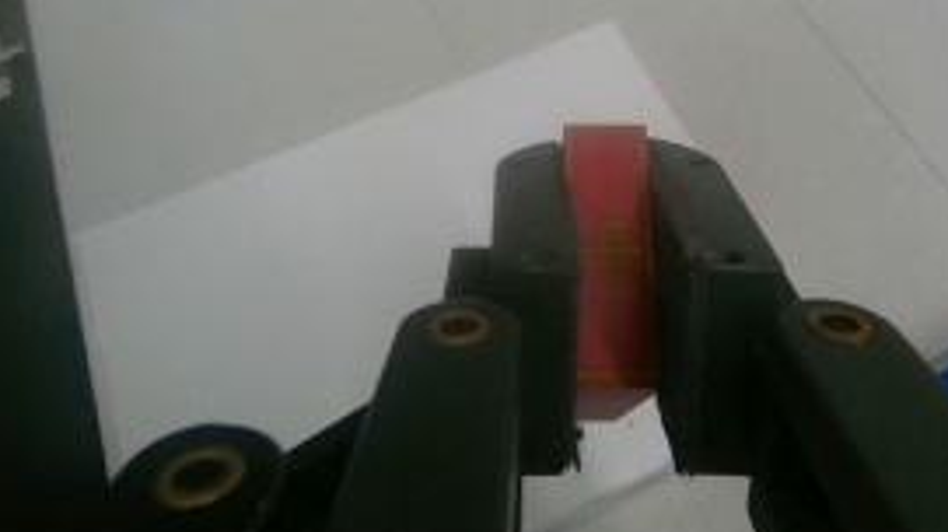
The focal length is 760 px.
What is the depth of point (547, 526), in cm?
14.8
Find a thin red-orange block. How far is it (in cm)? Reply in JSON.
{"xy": [603, 152], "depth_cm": 10.2}
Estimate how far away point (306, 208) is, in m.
0.184
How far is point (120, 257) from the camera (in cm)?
17.9
